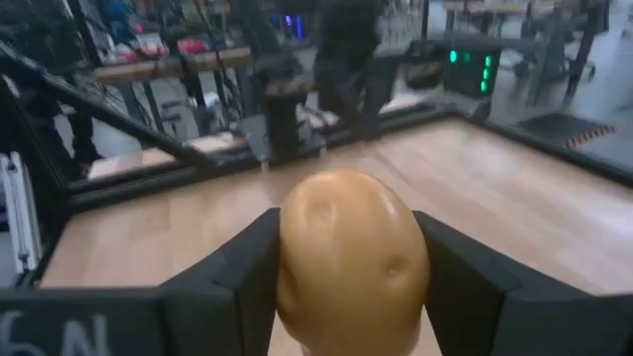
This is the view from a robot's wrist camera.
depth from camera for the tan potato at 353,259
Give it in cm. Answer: About 7.8 centimeters from the camera.
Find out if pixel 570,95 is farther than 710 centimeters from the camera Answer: No
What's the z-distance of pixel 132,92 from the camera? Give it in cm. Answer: That's 159.0 centimeters.
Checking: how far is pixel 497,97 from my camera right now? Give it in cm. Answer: I'd say 313.0 centimeters.
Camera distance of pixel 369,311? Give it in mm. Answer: The depth is 78 millimeters.
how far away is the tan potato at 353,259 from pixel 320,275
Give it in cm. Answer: Roughly 0.9 centimeters.
